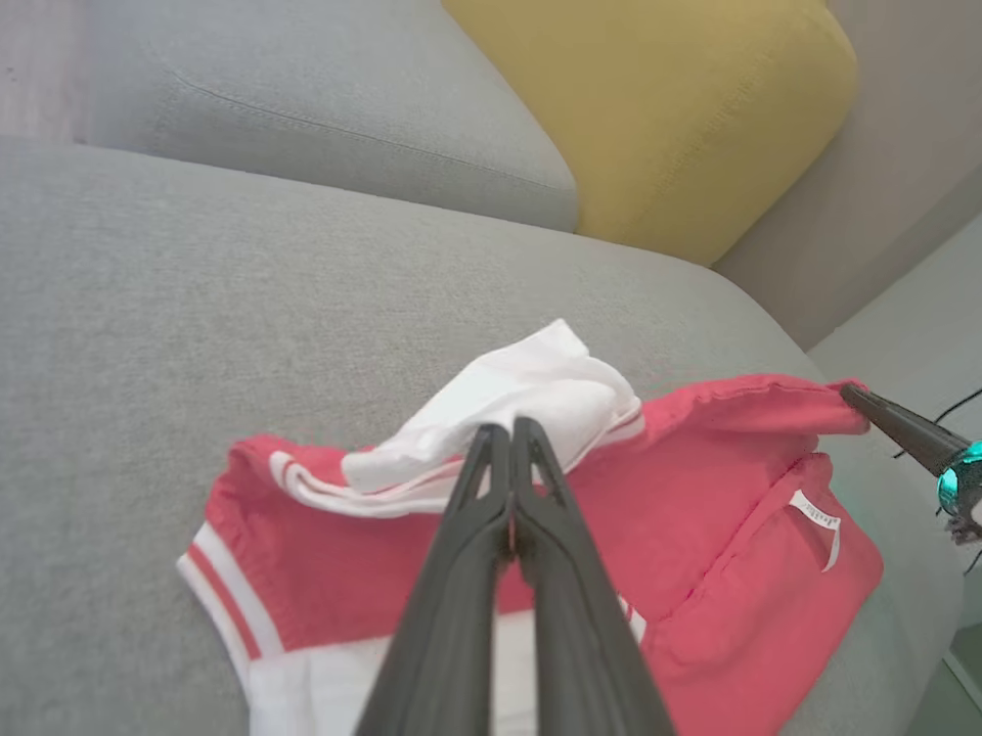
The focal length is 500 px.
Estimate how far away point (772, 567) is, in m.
0.288
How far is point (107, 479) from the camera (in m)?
0.161
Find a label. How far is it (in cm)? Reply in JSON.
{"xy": [818, 517], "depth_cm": 33.9}
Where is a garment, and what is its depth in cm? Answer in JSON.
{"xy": [741, 591], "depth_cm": 25.9}
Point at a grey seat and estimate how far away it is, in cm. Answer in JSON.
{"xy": [341, 93], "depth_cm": 49.7}
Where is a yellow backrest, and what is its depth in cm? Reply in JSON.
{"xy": [686, 93], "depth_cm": 65.7}
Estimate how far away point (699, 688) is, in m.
0.219
